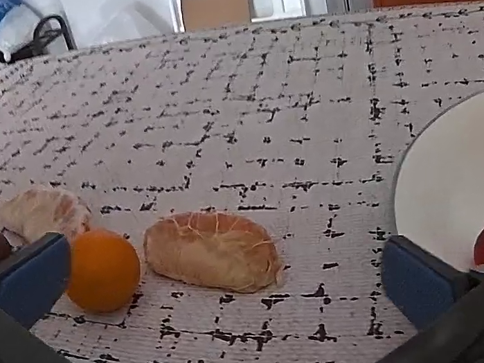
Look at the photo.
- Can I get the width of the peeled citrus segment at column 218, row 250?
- 1.4 in.
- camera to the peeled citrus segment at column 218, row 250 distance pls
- 8.9 in.
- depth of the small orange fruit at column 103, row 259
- 8.5 in.
